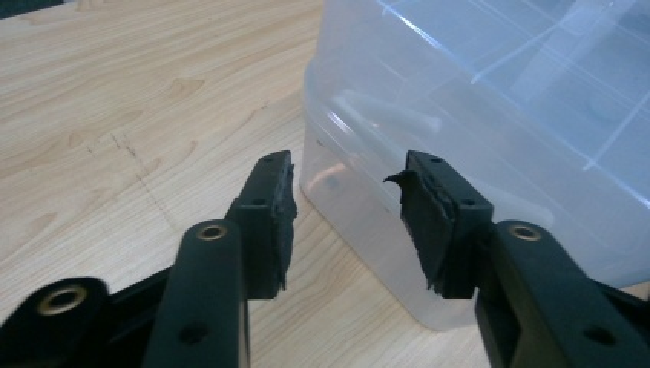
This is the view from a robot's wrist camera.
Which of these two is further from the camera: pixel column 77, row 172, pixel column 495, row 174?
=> The more distant is pixel column 77, row 172.
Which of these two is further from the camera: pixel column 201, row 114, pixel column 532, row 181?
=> The more distant is pixel column 201, row 114.
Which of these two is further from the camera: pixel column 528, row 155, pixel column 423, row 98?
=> The more distant is pixel column 423, row 98.
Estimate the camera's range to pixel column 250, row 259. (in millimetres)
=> Maybe 82mm.
